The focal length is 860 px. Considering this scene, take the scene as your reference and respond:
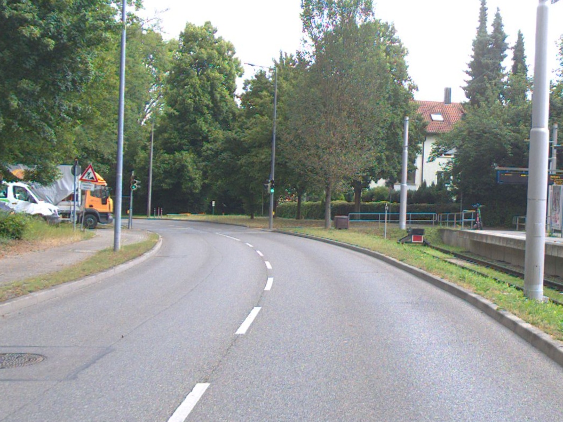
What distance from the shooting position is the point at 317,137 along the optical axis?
57995 millimetres

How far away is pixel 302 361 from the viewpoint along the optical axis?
8888 millimetres

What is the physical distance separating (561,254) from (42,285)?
53.7 ft

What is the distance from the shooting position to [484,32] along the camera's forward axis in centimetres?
6493

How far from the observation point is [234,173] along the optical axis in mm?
67659

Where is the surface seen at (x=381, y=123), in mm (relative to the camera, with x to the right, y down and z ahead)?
(5678, -4720, 48536)

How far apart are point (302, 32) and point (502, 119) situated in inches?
666

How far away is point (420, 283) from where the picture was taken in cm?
1812

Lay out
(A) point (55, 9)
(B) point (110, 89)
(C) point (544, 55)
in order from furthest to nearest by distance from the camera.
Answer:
(B) point (110, 89) > (A) point (55, 9) > (C) point (544, 55)

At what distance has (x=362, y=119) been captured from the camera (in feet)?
165

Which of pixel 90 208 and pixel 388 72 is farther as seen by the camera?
pixel 90 208

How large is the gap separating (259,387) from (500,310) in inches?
221

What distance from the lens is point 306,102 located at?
4687cm

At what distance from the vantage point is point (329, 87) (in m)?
49.0

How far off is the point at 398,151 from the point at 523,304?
49.1 meters

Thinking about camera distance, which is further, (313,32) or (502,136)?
(502,136)

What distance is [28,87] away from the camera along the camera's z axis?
810 inches

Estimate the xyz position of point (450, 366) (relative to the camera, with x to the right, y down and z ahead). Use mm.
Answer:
(1676, 1481, 8452)

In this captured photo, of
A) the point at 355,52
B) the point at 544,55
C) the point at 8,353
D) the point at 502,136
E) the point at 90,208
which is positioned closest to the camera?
the point at 8,353

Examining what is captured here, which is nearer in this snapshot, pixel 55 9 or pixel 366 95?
pixel 55 9

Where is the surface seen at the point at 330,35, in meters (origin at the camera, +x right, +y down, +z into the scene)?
(2.71, -9.28, 47.81)

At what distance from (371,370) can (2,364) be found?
359cm

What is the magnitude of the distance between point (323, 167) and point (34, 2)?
1245 inches
